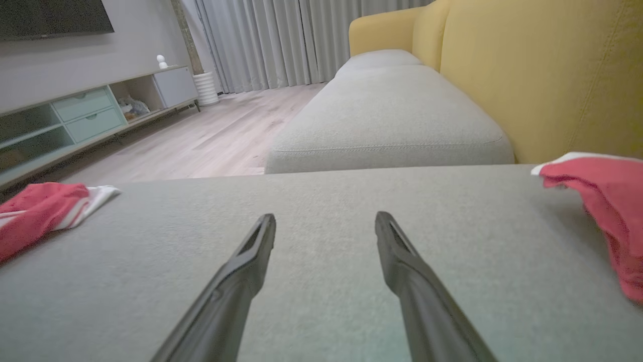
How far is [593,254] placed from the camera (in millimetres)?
186

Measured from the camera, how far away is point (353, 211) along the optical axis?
266 mm

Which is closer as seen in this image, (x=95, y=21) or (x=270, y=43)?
(x=95, y=21)

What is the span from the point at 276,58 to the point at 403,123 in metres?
3.41

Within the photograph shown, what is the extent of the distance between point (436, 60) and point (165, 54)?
2.91 metres

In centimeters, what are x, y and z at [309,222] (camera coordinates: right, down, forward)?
(-1.3, 2.2, 25.6)

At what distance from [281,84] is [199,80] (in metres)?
1.10

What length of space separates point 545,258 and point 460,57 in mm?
1032

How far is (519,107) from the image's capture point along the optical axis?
1.703 feet

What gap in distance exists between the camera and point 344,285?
0.616 feet

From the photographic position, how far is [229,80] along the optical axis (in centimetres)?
361.2

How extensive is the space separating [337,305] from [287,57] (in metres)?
3.77

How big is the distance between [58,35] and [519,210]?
9.532ft

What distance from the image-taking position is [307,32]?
3.14 m

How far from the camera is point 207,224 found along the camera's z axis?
0.28 m

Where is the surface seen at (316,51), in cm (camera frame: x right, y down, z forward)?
(-7.5, -196.6, 323.0)

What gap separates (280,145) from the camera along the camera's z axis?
60.7cm

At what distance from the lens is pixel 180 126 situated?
2373 mm

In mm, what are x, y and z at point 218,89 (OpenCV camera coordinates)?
(-1556, -1683, 3693)

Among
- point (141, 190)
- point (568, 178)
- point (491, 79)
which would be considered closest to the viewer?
point (568, 178)

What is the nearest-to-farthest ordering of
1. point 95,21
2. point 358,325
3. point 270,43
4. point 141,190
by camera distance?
1. point 358,325
2. point 141,190
3. point 95,21
4. point 270,43

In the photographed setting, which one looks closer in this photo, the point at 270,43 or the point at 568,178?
the point at 568,178

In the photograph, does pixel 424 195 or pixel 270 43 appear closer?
pixel 424 195
